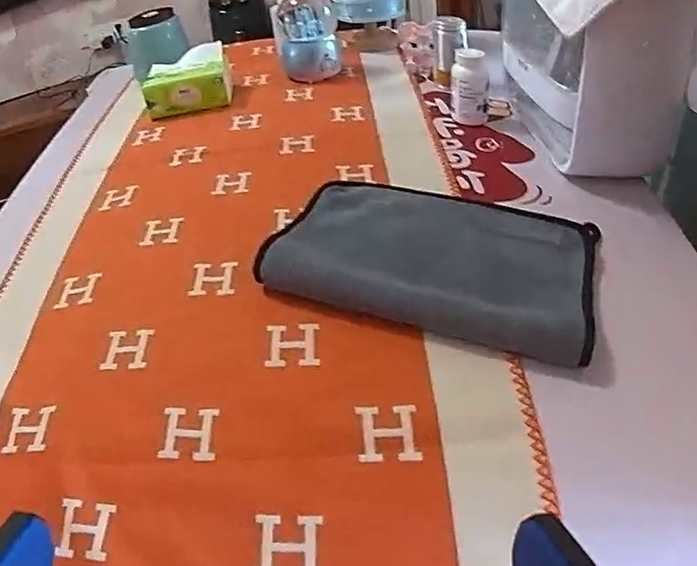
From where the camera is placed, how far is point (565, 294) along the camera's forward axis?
17.88 inches

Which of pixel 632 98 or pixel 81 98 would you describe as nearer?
pixel 632 98

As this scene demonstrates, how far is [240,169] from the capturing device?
667 mm

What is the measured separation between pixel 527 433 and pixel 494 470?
0.135ft

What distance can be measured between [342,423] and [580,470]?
17.8 cm

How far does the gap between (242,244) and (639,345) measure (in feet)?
1.286

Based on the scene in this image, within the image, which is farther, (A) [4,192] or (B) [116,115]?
(A) [4,192]

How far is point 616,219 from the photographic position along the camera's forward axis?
560 mm

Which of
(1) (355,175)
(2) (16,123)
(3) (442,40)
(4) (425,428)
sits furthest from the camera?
(2) (16,123)

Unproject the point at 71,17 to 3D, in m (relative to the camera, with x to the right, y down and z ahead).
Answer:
(-1.206, -1.268, 2.067)

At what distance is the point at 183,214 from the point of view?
0.605 metres

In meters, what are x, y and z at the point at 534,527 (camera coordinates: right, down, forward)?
(0.040, 0.049, 0.101)

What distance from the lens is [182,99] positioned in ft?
2.633

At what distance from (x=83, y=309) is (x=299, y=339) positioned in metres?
0.227

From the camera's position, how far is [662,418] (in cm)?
37.2

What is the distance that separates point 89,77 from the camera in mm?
2232

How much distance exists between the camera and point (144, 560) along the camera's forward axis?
309 millimetres

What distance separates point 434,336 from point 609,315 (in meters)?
0.167

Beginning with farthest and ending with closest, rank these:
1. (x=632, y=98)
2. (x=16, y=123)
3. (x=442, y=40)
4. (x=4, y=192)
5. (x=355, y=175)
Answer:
(x=4, y=192)
(x=16, y=123)
(x=442, y=40)
(x=355, y=175)
(x=632, y=98)

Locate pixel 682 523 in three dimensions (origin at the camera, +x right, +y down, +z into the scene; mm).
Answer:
(242, 156, 306)

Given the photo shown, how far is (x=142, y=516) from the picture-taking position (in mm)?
333

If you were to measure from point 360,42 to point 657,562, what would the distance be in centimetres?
95.3
